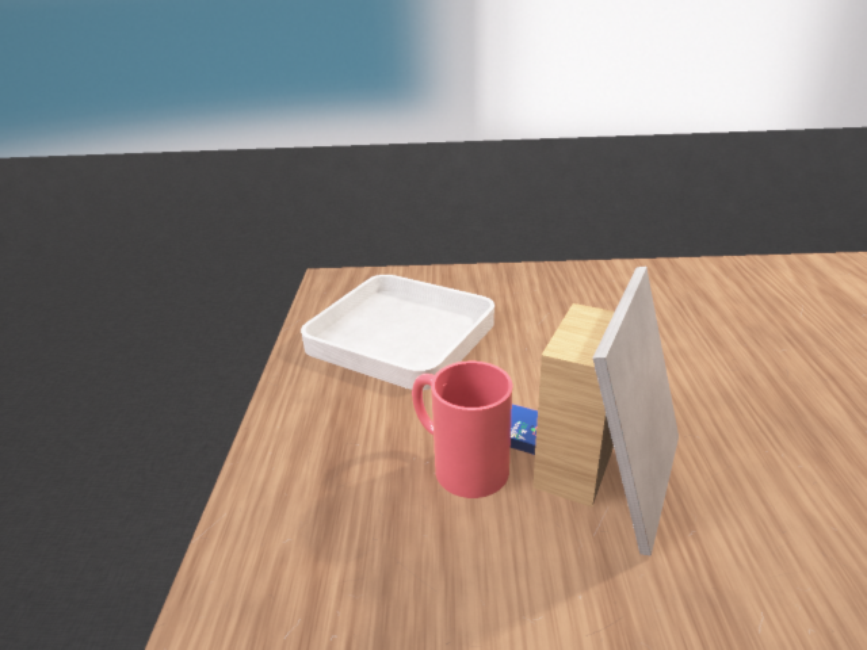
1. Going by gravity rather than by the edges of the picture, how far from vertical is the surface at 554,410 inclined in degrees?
0°
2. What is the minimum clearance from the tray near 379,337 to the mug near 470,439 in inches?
3 inches
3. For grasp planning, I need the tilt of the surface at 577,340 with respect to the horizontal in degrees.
0°
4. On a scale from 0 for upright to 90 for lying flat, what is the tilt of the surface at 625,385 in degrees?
18°
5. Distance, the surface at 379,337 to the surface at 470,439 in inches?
12 inches
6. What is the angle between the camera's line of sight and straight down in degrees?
59°
